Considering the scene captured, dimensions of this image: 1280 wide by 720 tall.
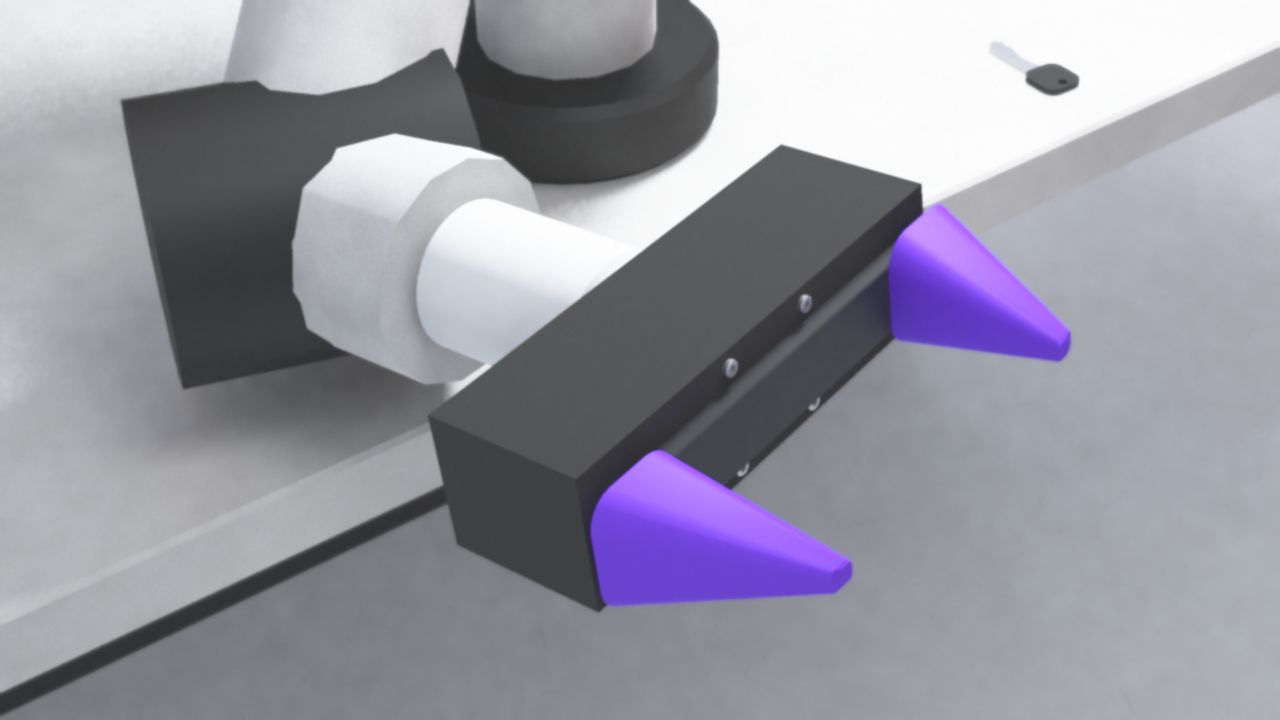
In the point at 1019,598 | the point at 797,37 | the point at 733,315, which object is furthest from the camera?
the point at 1019,598

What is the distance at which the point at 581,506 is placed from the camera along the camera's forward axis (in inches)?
18.77

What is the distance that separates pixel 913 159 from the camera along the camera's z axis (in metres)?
0.782

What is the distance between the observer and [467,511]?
51.2 centimetres

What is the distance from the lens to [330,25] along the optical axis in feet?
1.998

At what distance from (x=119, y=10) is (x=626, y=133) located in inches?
10.82

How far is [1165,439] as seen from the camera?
72.42 inches

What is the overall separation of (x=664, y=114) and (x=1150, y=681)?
1.002m

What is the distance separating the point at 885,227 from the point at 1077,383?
4.594ft

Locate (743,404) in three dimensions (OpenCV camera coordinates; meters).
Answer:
(0.027, 0.012, 0.511)

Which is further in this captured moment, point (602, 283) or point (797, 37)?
point (797, 37)

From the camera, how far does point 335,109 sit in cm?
60.0

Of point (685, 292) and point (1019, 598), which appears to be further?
point (1019, 598)

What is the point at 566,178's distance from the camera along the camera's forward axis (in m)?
0.763

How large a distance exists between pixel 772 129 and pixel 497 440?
1.133ft

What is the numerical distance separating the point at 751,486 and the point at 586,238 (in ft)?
4.089

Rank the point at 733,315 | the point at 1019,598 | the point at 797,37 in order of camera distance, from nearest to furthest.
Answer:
1. the point at 733,315
2. the point at 797,37
3. the point at 1019,598

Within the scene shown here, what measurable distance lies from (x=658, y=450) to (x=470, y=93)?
0.986 feet

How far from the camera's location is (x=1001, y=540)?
1733 millimetres

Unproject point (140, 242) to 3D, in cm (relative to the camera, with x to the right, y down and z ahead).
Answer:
(-19.0, -4.5, 74.0)

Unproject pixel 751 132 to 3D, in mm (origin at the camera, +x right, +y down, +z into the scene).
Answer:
(46, -93, 799)

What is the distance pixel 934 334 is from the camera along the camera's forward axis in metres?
0.552
